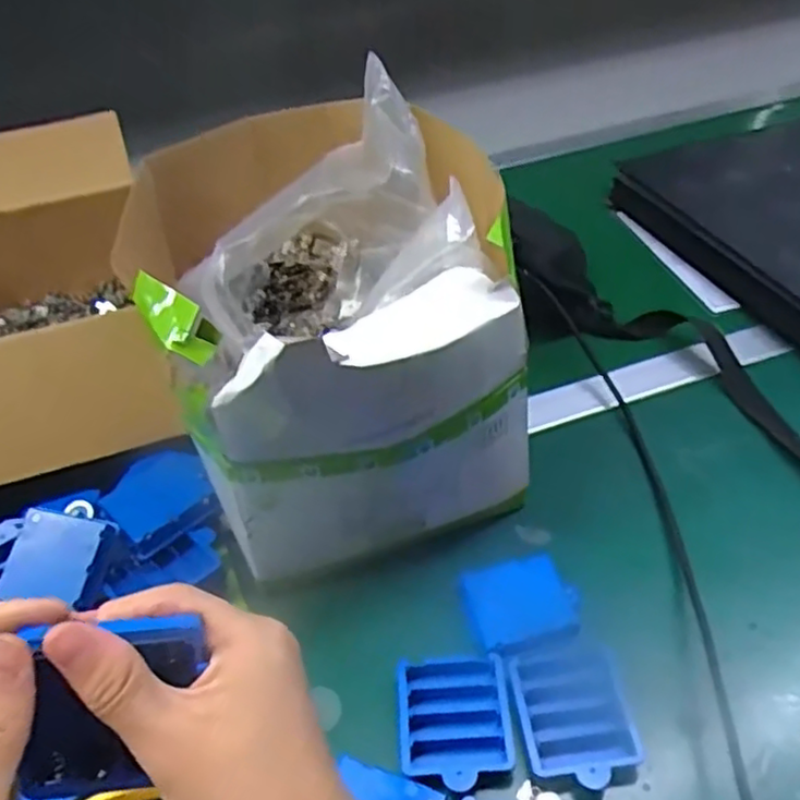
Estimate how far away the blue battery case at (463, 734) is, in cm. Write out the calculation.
Edge pixels: (458, 657), (458, 794)
Actual size ~ 8.2 cm
Apparent size = 794 - 657 = 137 px
Focal length ~ 760 px
Depth = focal length * actual size / apparent size = 760 * 8.2 / 137 = 45.5 cm
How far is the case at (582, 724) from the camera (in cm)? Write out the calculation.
Edge pixels: (557, 642), (593, 791)
Actual size ~ 9.3 cm
Apparent size = sqrt((593 - 557)**2 + (791 - 642)**2) = 153 px
Depth = focal length * actual size / apparent size = 760 * 9.3 / 153 = 46.2 cm
